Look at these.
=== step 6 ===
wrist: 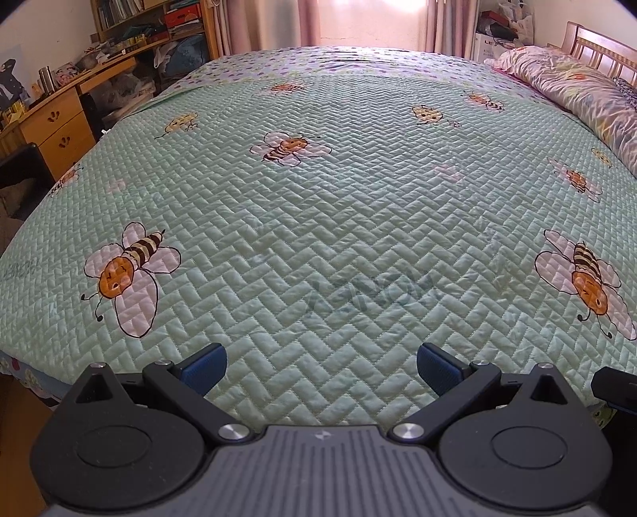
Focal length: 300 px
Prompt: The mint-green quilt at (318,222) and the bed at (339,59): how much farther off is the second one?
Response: by 66.4 centimeters

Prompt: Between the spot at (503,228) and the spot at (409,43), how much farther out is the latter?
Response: About 155.0 centimeters.

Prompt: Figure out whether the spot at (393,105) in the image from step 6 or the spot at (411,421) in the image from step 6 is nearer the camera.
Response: The spot at (411,421) in the image from step 6, I think.

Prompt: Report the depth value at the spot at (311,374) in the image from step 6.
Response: That's 23.6 centimeters.

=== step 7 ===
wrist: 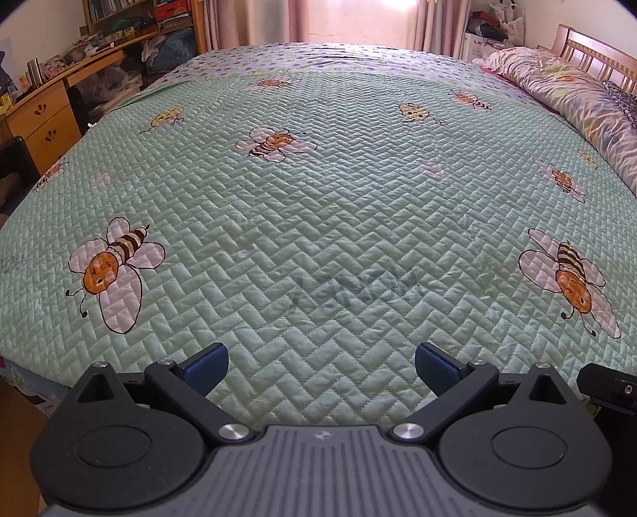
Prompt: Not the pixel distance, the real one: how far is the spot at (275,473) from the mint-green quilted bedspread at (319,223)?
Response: I get 30.9 centimeters.

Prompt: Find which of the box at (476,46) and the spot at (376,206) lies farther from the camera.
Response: It's the box at (476,46).

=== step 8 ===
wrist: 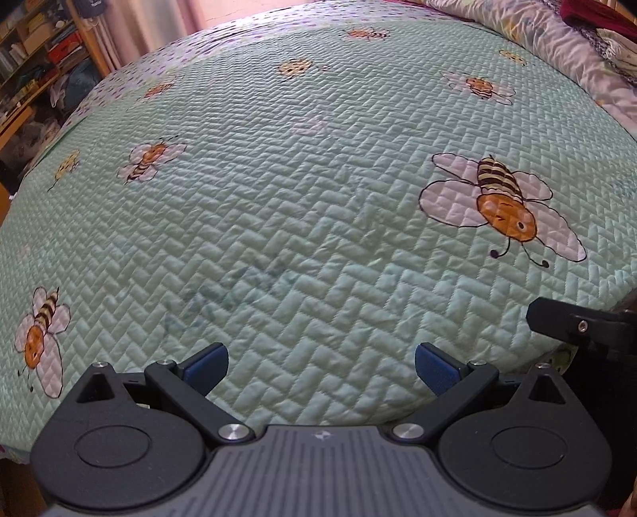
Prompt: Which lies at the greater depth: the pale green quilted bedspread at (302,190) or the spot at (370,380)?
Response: The pale green quilted bedspread at (302,190) is further away.

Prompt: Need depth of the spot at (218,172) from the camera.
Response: Depth: 34.2 centimeters.

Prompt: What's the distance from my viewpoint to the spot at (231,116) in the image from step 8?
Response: About 41.9 centimeters.

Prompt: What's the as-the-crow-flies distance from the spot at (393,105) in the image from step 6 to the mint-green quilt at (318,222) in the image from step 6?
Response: My estimate is 46.2 centimeters.

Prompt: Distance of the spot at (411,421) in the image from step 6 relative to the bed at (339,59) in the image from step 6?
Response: Estimated: 133.6 centimeters.

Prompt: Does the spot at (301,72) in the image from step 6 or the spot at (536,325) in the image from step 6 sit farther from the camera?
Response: The spot at (301,72) in the image from step 6 is the farther one.

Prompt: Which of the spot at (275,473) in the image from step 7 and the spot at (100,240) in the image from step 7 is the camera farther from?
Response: the spot at (100,240) in the image from step 7

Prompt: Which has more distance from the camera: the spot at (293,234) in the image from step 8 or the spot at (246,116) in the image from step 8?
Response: The spot at (246,116) in the image from step 8 is further.

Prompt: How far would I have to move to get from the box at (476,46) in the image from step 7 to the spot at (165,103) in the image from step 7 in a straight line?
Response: Straight line: 230.5 centimeters.

